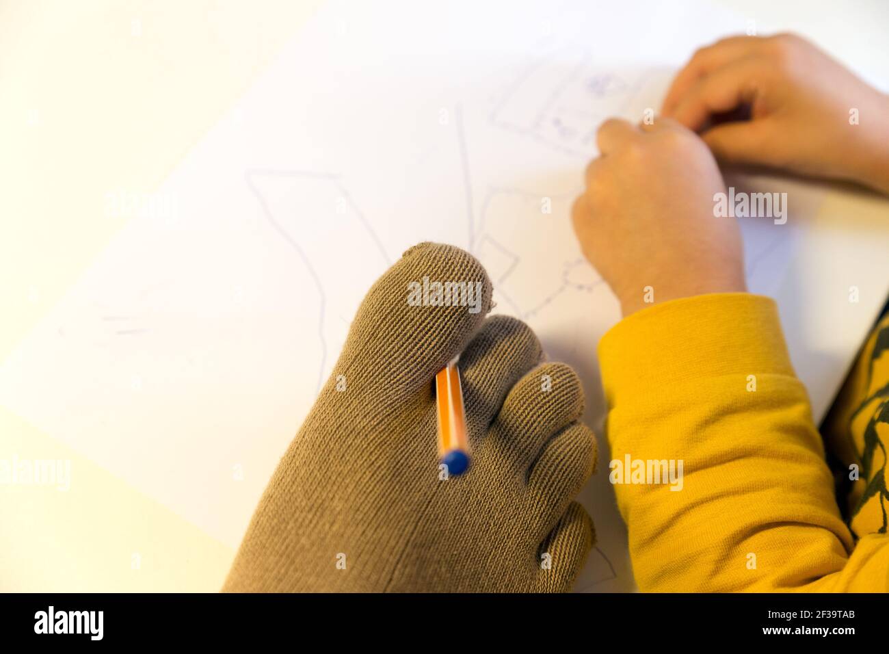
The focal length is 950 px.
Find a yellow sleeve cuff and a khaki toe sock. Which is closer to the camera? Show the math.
Yellow sleeve cuff: pixel (693, 343), depth: about 36.6 cm
Khaki toe sock: pixel (396, 475), depth: about 31.9 cm
Comparison: 31.9 < 36.6
Answer: khaki toe sock
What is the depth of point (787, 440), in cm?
35.1
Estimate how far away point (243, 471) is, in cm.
36.7
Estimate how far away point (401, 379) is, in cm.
33.1
